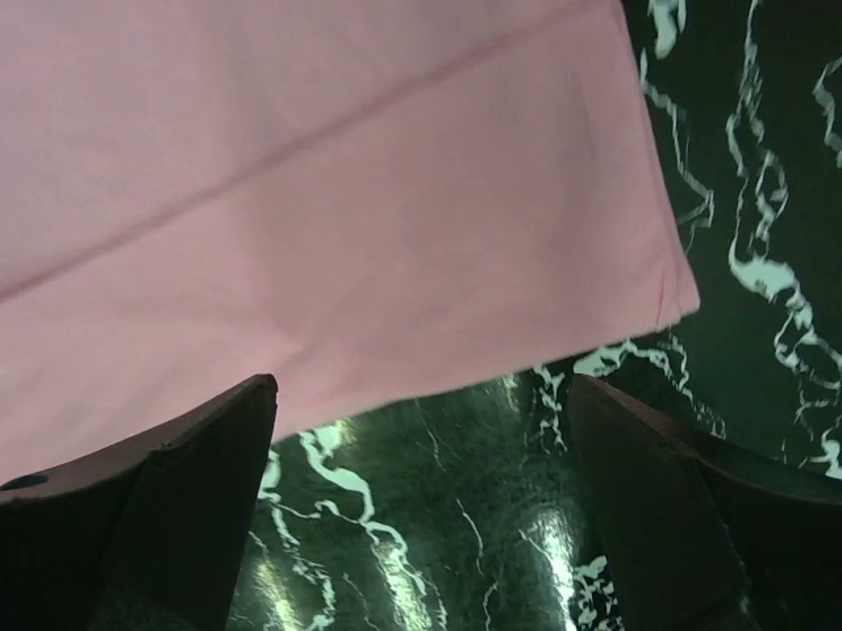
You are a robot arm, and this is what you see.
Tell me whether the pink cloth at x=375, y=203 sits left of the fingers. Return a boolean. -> True
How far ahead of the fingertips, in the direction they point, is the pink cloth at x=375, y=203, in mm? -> Around 100 mm.
